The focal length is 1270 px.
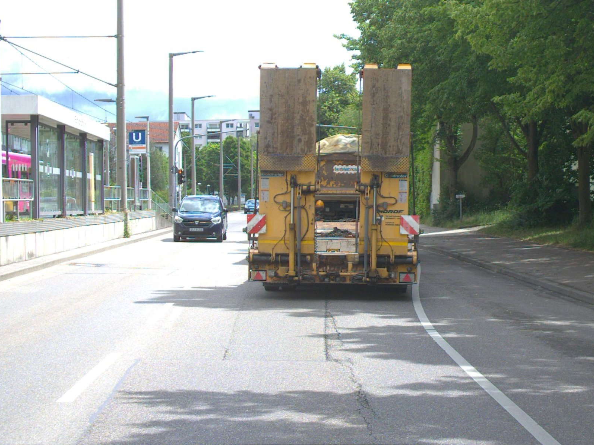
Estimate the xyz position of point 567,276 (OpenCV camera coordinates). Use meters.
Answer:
(4.99, 0.99, 23.44)

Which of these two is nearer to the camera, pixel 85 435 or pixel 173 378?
pixel 85 435

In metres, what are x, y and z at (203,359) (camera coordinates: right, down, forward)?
(-0.88, 1.28, 12.00)

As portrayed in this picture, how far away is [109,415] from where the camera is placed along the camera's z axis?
28.6ft

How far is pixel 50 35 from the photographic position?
44.3 meters

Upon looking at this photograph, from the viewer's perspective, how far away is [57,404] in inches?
368

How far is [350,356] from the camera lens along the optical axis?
487 inches

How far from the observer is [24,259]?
26.0 metres

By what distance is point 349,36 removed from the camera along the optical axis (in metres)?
60.6

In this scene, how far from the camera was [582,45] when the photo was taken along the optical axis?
26013 mm

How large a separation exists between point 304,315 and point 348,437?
8.46m

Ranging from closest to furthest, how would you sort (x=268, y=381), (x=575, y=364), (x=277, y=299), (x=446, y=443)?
(x=446, y=443)
(x=268, y=381)
(x=575, y=364)
(x=277, y=299)

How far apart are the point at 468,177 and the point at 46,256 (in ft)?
118

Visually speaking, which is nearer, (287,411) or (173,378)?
(287,411)

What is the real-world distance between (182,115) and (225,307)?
54.8 metres

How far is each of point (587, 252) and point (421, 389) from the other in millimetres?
21349

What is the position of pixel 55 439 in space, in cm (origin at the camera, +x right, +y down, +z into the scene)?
(-151, 135, 799)

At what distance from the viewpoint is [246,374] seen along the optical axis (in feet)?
36.0

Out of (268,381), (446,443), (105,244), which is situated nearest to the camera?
(446,443)

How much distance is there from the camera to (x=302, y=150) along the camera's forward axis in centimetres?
1827

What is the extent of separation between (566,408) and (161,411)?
301 cm

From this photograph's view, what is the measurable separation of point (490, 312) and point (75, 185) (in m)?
17.4

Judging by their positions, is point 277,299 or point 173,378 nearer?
point 173,378
